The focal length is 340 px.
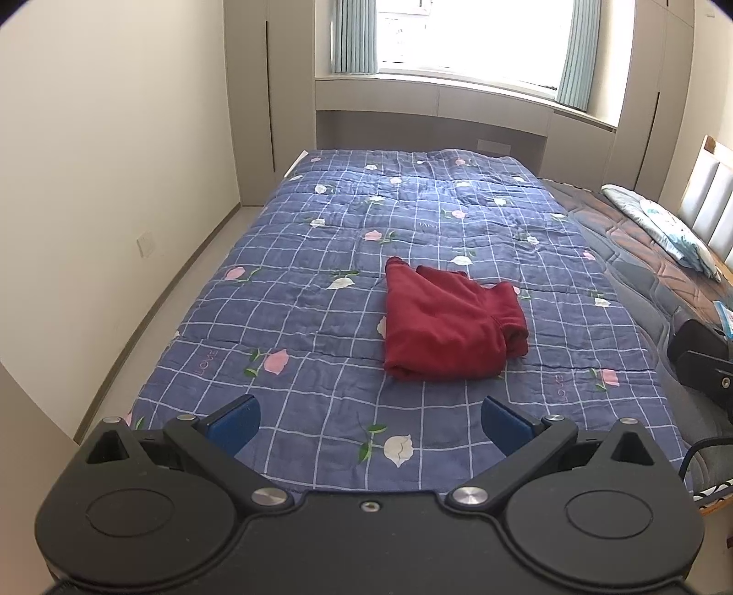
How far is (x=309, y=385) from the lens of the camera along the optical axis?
50.4 centimetres

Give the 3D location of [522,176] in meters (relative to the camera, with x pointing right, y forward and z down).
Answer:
(0.612, 1.205, -0.558)

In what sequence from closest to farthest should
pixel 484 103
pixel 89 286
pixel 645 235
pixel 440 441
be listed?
pixel 440 441
pixel 89 286
pixel 645 235
pixel 484 103

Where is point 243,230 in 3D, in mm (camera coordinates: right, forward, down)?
(-768, 1928, -509)

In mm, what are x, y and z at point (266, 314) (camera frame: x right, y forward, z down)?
(-192, 614, 0)

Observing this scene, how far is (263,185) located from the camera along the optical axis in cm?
203.9

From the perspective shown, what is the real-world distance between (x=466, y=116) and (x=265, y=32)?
48.62 inches

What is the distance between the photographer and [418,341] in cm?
50.4

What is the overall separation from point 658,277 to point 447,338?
915mm

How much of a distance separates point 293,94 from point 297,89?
0.113ft

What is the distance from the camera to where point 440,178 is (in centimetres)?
118.7

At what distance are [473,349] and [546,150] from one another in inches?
69.82

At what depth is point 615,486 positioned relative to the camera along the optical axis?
53 millimetres

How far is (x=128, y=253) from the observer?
1.14 meters

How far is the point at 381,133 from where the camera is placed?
6.800 ft

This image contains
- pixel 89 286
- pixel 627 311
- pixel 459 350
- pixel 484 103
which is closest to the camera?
pixel 459 350

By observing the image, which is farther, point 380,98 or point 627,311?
point 380,98

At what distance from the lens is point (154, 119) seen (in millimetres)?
1092

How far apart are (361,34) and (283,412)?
225.8cm

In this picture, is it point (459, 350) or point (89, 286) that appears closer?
point (459, 350)

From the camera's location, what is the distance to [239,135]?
5.914ft

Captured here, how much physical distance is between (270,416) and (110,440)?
0.41 m

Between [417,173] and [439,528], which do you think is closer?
[439,528]
